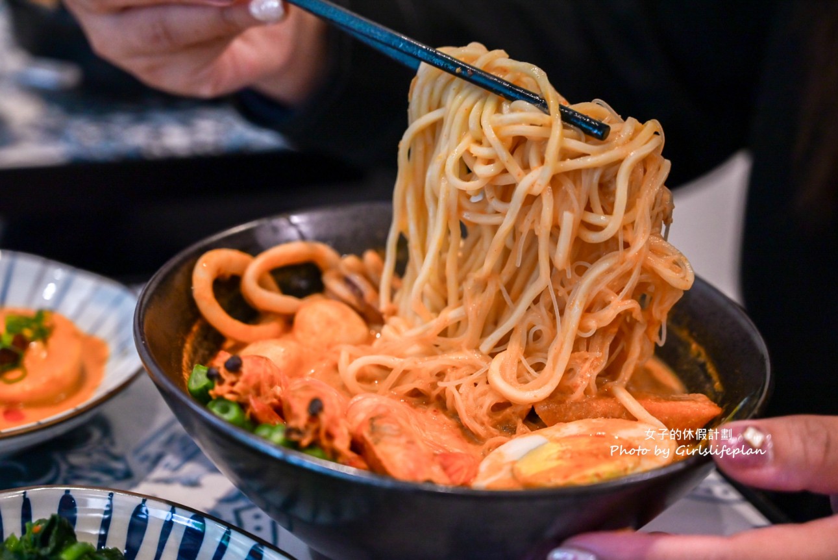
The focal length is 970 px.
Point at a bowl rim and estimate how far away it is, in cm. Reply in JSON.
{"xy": [380, 478], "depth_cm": 24.6}
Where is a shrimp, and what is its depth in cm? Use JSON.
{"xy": [404, 444], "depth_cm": 27.5}
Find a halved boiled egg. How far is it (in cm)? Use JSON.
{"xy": [576, 455], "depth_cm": 27.2}
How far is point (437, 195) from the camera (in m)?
0.342
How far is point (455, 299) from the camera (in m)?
0.352
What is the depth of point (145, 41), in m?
0.394
